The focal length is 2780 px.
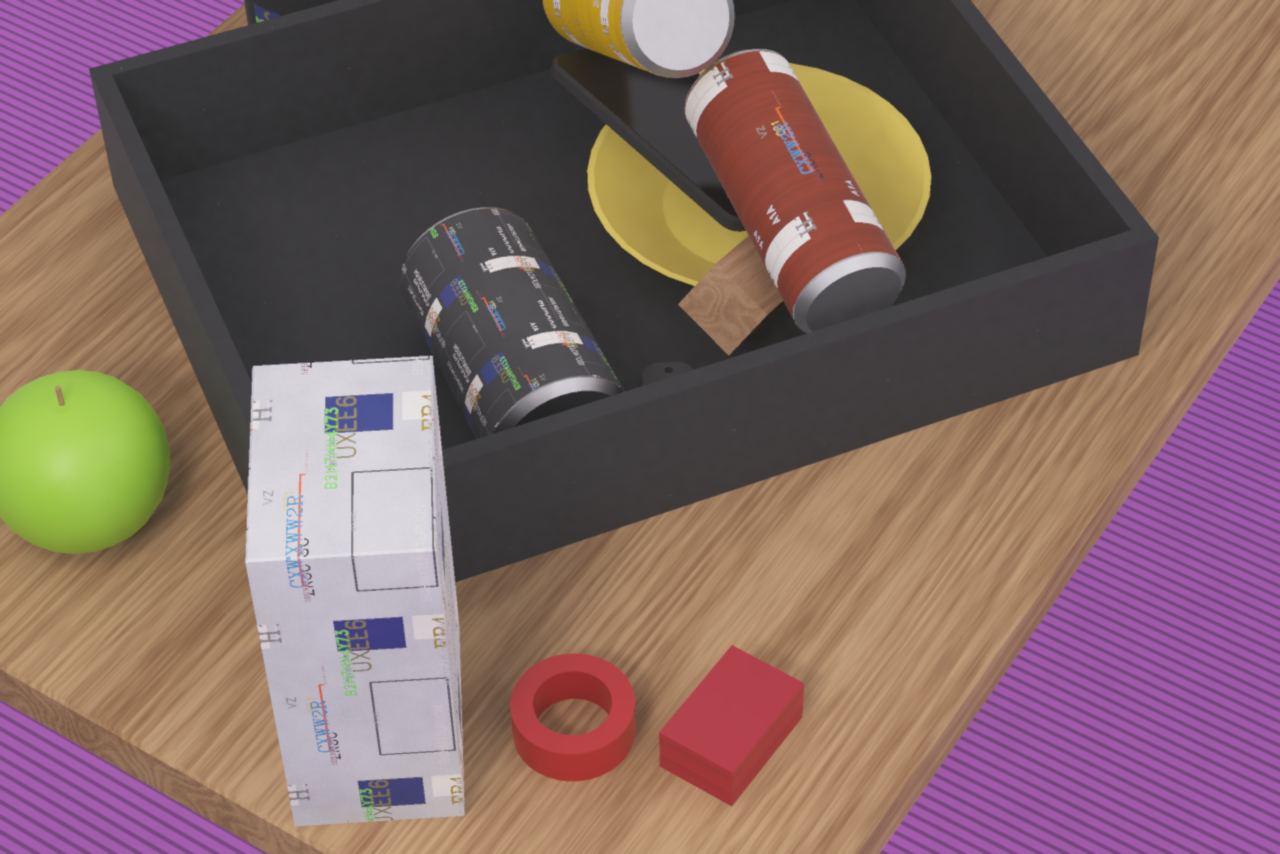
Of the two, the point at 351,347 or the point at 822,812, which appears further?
the point at 351,347

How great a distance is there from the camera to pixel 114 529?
3.832 feet

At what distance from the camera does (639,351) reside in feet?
4.177

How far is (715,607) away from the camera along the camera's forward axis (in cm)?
117.6

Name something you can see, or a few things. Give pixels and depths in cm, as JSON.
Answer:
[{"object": "box", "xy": [356, 588], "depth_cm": 99.6}, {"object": "block", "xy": [731, 725], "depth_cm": 110.6}]

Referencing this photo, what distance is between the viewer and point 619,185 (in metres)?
1.325

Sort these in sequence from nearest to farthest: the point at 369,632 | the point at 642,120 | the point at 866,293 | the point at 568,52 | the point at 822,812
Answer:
1. the point at 369,632
2. the point at 822,812
3. the point at 866,293
4. the point at 642,120
5. the point at 568,52

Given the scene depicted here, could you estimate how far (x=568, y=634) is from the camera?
1.168 metres

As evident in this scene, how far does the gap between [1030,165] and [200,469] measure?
1.339ft

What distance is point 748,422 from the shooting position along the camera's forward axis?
1.191 metres

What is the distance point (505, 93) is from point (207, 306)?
259mm

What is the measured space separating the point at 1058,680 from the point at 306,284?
1143 mm

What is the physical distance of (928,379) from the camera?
4.005 ft

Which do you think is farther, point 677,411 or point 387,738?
point 677,411

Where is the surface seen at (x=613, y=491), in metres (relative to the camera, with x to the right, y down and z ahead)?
(-0.011, 0.028, 1.187)

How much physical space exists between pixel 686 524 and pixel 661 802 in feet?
0.477

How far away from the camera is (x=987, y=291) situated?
1.195 m

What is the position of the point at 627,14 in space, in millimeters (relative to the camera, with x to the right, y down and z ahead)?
(-5, -181, 1219)
